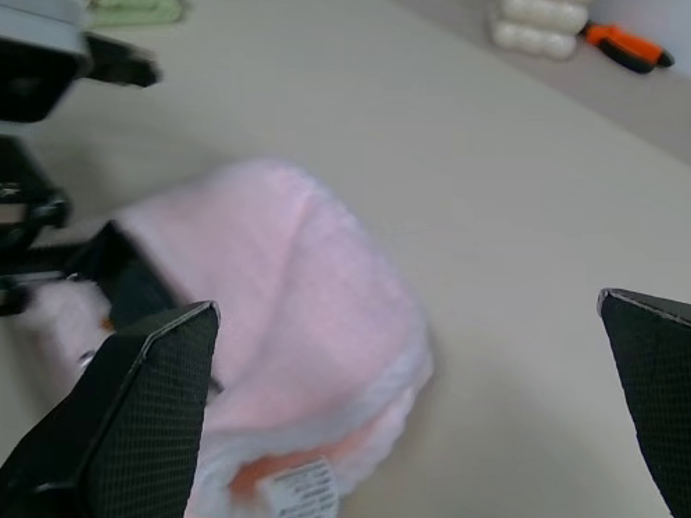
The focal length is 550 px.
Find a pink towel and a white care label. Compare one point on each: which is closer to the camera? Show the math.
Pink towel: at (322, 365), depth: about 20.5 cm
White care label: at (303, 493), depth: about 16.9 cm
Depths: 16.9 < 20.5
Closer: white care label
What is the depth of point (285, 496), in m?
0.167
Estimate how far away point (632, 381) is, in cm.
9.3
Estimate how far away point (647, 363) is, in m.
0.087
